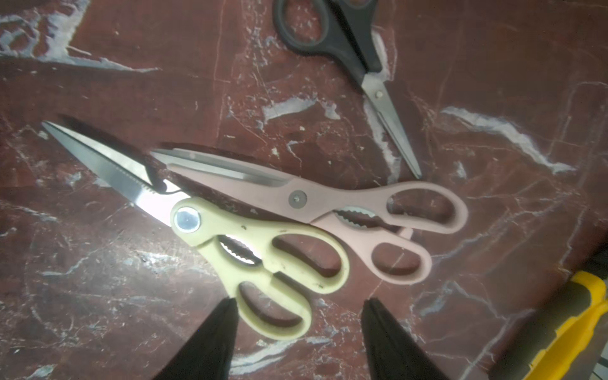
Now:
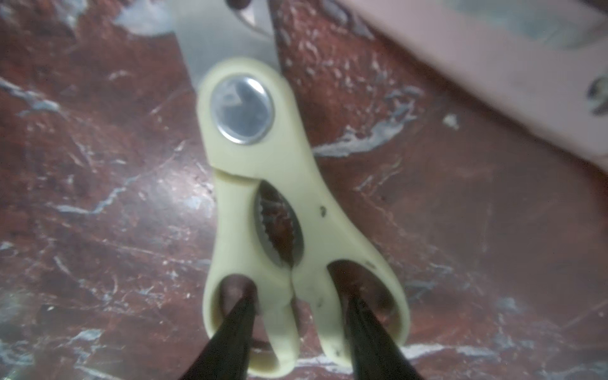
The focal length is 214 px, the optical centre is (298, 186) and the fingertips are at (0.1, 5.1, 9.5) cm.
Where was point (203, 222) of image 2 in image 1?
[134, 272]
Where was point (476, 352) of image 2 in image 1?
[318, 340]
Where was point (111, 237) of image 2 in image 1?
[74, 289]
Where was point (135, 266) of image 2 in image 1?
[88, 307]
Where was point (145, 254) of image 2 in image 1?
[95, 298]
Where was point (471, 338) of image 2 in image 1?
[311, 330]
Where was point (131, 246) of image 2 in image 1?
[87, 293]
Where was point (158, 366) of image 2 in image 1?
out of view
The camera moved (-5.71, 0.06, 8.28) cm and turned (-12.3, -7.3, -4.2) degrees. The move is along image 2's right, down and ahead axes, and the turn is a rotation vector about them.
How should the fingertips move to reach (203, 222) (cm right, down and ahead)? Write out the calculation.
Match in image 1: (134, 272)
Lens distortion: small
Without the rotation = (134, 272) rotated by (12.3, 7.3, 4.2) degrees = (177, 208)
Shift in x = 177 - 203 = -26 px
Pixels from centre = 177 - 298 = -121 px
Depth = (focal length × move right - pixels from centre × move ahead) / shift = (214 × (-5.71) - (-121) × 8.28) / (-26) = (-1221.94 - (-1001.88)) / (-26) = -220.06 / (-26) = 8.5 cm
Right of the camera = (x - centre x) × depth / focal length = (203 - 298) × 8.5 / 214 = -3.8 cm
Down from the camera = (y - centre y) × depth / focal length = (222 - 186) × 8.5 / 214 = 1.4 cm
Offset = (right, down, depth) - fingertips = (-3.8, 1.4, 8.5) - (0.1, 5.1, 9.5) = (-3.9, -3.7, -1.0) cm
Would the fingertips close on that exact spot? no
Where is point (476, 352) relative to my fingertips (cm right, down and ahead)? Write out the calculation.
Match in image 1: (318, 340)
Lens distortion: small
Without the rotation = (318, 340) rotated by (12.3, 7.3, 4.2) degrees = (333, 282)
Shift in x = 333 - 476 = -143 px
Pixels from centre = 333 - 298 = 35 px
Depth = (focal length × move right - pixels from centre × move ahead) / shift = (214 × (-5.71) - 35 × 8.28) / (-143) = (-1221.94 - 289.8) / (-143) = -1511.74 / (-143) = 10.6 cm
Right of the camera ≈ 8.8 cm
Down from the camera ≈ 7.7 cm
Offset = (right, down, depth) - fingertips = (8.8, 7.7, 10.6) - (0.1, 5.1, 9.5) = (8.7, 2.6, 1.1) cm
Would the fingertips close on that exact spot? no
